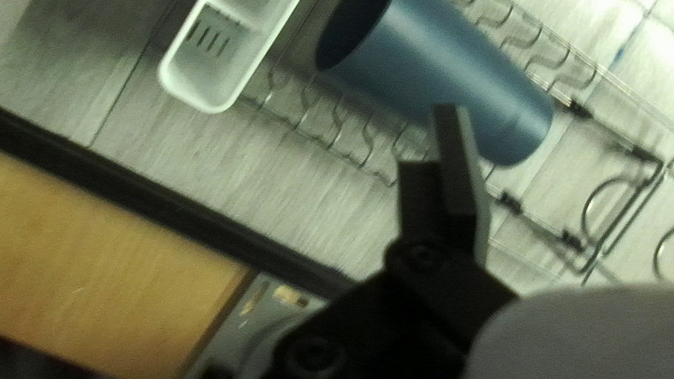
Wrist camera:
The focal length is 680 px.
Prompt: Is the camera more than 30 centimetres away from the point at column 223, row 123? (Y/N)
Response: Y.

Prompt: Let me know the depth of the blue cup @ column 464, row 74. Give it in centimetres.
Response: 40.5

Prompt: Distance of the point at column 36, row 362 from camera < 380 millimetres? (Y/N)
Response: N.

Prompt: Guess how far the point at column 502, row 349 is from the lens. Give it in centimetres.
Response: 7.6

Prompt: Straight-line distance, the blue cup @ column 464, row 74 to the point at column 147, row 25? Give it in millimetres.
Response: 213

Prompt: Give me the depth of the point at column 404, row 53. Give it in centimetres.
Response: 38.8

